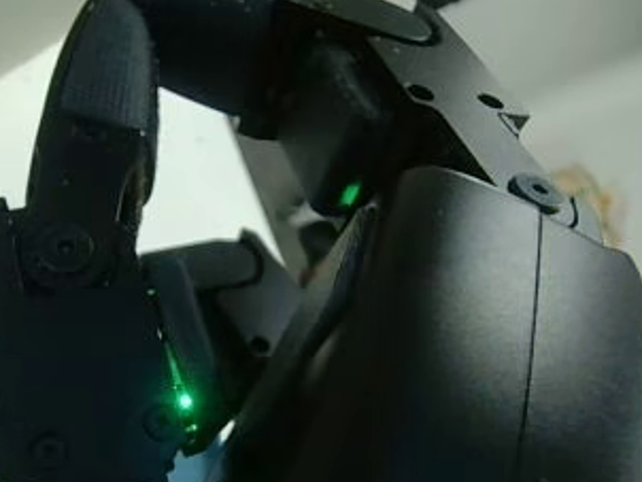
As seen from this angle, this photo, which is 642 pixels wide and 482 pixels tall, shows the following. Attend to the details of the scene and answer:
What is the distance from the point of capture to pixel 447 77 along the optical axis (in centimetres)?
10.7

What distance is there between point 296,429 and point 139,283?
2.7cm

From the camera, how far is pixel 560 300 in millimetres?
73

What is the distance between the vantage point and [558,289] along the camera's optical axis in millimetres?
73

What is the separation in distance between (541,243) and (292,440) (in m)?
0.037

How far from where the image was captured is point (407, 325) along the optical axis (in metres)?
0.064

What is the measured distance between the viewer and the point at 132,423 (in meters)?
0.069

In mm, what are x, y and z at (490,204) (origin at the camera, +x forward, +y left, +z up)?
(78, -19, 4)

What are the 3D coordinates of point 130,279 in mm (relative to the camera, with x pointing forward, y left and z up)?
(74, 23, -4)

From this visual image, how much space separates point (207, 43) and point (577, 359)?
0.074 metres

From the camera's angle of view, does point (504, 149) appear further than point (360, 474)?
Yes

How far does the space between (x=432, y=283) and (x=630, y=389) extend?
0.022 meters

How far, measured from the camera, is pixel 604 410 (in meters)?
0.066

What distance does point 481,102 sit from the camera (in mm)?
105

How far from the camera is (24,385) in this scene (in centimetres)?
6.7

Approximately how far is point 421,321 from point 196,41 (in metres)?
0.067

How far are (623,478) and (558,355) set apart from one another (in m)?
0.013

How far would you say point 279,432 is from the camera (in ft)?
0.210

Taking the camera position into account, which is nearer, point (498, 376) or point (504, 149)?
point (498, 376)

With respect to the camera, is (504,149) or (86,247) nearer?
(86,247)

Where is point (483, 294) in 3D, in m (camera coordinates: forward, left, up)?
(0.069, -0.016, -0.006)
